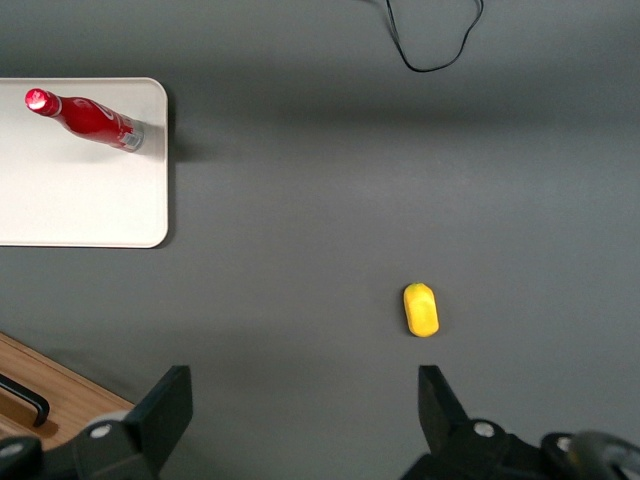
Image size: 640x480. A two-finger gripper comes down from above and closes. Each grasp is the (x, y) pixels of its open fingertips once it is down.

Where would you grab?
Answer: [[398, 312], [438, 305]]

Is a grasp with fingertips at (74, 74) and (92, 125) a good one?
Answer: No

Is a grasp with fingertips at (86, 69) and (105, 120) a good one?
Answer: No

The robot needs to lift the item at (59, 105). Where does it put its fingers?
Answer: [[37, 131], [75, 82]]

